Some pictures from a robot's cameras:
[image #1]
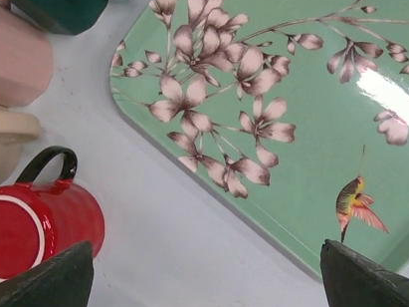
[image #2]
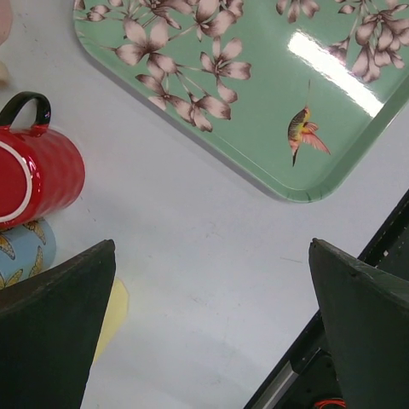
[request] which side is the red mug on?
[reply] Left
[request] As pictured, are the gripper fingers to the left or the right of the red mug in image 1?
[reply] Right
